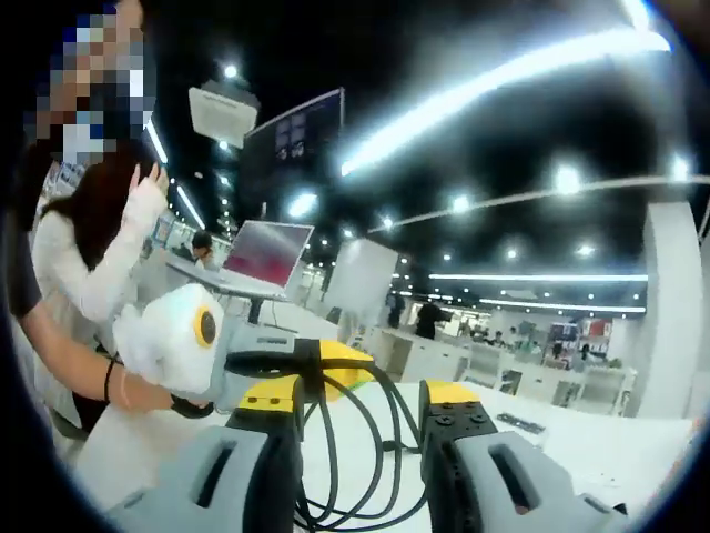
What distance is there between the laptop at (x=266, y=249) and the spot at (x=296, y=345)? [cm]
64.6 cm

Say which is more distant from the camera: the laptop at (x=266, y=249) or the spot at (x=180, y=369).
the laptop at (x=266, y=249)

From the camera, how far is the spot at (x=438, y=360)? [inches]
96.6 in

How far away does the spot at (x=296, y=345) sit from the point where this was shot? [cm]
17.7 cm

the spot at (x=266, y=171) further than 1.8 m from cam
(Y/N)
N

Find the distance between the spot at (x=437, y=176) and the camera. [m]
2.833 m

